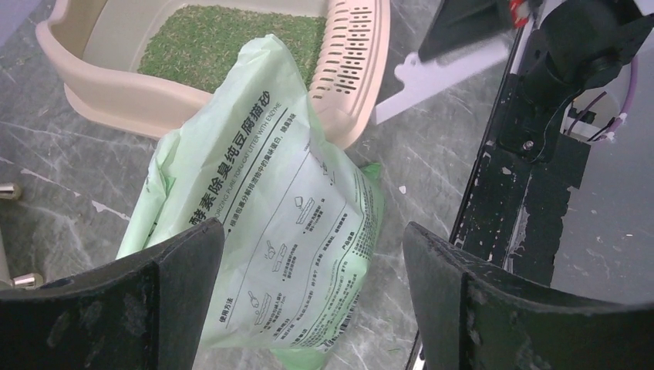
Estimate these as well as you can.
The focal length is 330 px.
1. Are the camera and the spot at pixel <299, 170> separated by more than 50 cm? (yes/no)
no
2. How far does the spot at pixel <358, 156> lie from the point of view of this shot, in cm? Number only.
43.3
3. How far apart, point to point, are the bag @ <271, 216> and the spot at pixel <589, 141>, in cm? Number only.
42.7
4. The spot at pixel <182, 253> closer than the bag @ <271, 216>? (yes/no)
yes
